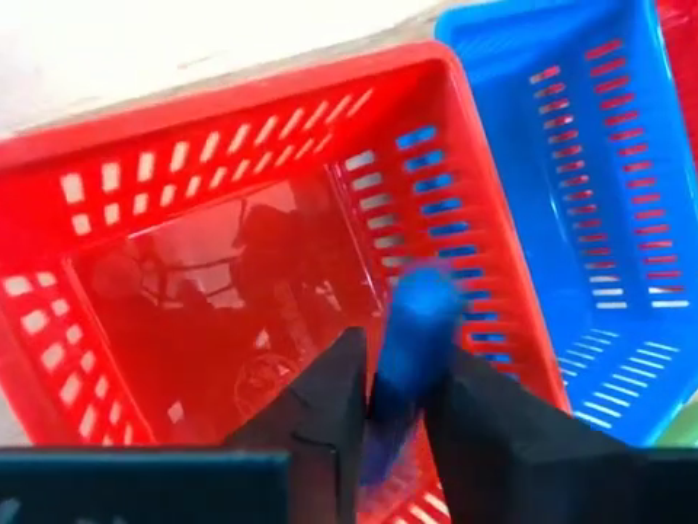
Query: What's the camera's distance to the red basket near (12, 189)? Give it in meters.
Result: 0.078 m
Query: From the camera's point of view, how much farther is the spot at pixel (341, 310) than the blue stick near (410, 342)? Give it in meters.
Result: 0.085 m
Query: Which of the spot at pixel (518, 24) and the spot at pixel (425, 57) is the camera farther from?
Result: the spot at pixel (518, 24)
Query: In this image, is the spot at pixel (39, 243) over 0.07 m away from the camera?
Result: yes
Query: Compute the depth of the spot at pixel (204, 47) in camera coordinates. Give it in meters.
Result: 0.145 m
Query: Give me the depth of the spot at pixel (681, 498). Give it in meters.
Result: 0.035 m
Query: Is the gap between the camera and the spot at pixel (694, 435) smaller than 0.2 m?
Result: no
